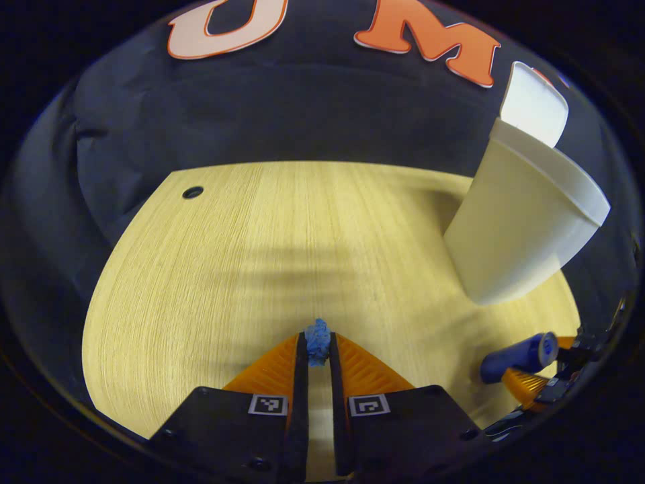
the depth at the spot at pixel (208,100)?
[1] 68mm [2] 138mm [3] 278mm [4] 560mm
[3]

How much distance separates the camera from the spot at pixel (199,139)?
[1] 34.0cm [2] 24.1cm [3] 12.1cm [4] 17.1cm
[1]

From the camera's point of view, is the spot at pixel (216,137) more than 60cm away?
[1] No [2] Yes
[1]

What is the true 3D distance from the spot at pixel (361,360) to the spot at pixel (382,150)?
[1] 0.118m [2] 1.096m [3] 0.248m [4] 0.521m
[4]

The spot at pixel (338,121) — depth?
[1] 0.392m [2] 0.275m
[1]

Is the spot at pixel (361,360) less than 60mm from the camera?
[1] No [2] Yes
[1]

